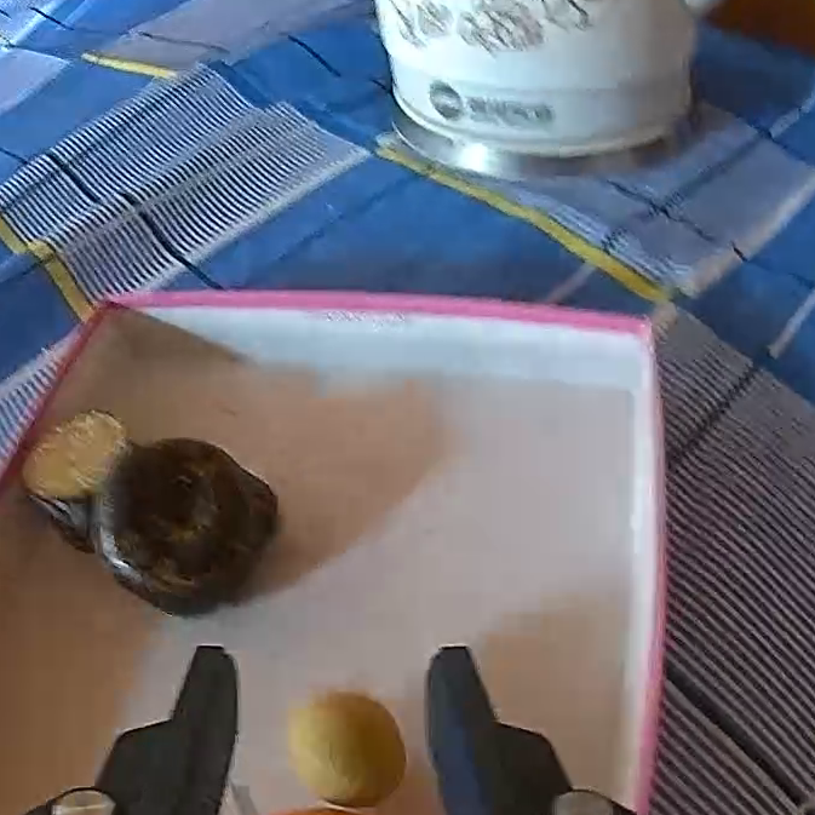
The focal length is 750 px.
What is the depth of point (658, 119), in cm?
28.1
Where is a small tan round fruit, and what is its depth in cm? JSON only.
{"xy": [349, 752], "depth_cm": 15.4}
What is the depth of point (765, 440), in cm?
20.6
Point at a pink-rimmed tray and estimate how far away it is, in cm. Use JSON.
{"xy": [464, 461], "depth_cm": 22.0}
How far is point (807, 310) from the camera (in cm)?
22.9
